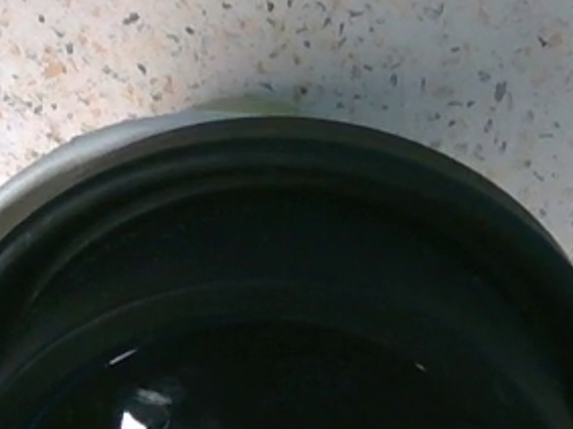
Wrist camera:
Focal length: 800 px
<question>How far is the black lid @ (x=282, y=401) from where the picture was taken, in millimetres? Reply in plain English.</question>
<answer>The black lid @ (x=282, y=401) is at a depth of 80 millimetres.</answer>
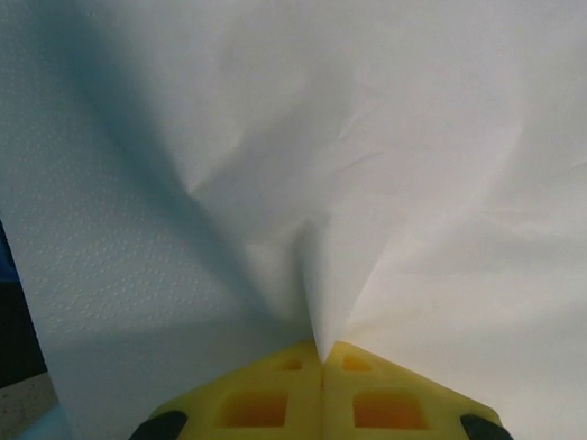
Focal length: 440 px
<question>How far is the white sheet @ (x=349, y=139) from where the picture was taken, in millimetres? Reply in plain English.</question>
<answer>The white sheet @ (x=349, y=139) is at a depth of 103 millimetres.</answer>
